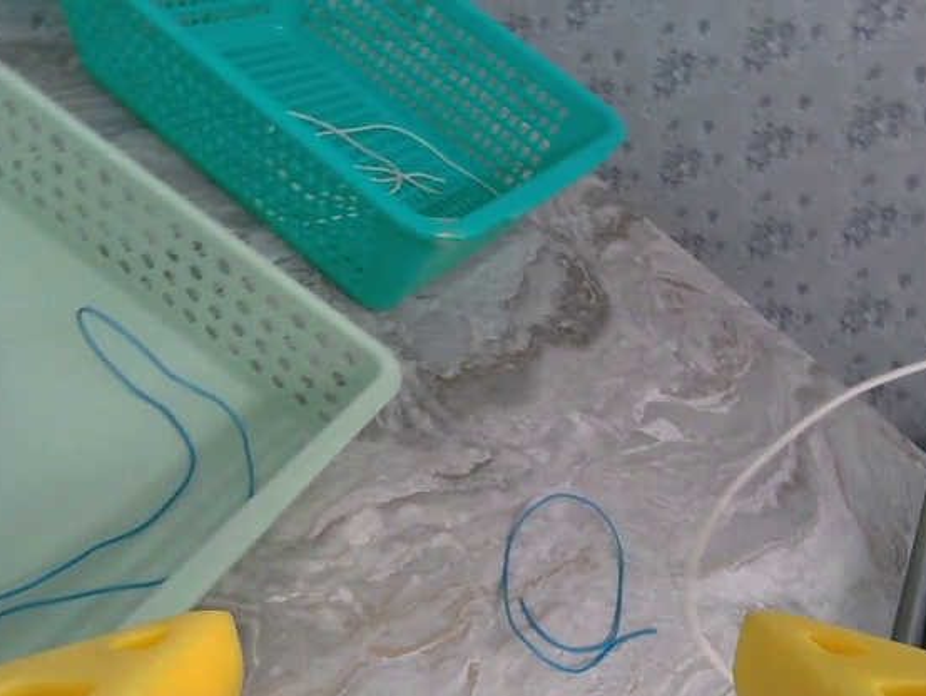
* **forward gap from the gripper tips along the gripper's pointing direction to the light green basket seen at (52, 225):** 284 mm
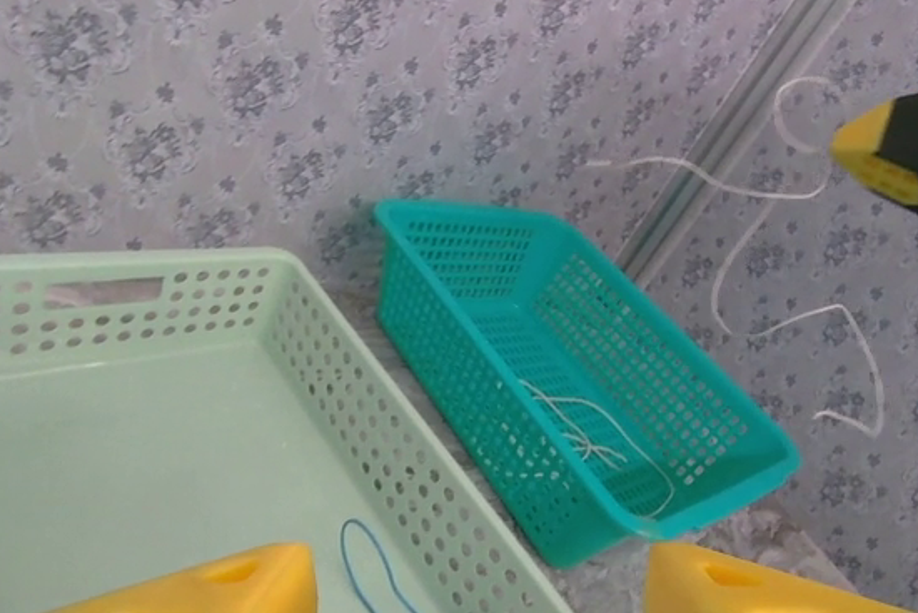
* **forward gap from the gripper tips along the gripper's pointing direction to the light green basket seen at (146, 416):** 278 mm
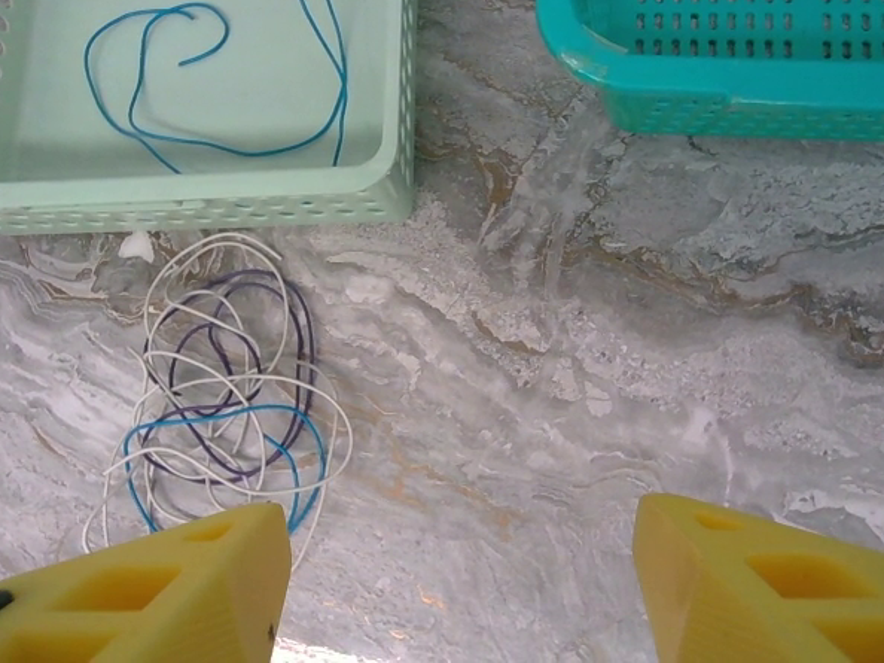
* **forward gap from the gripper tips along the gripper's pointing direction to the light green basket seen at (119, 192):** 156 mm
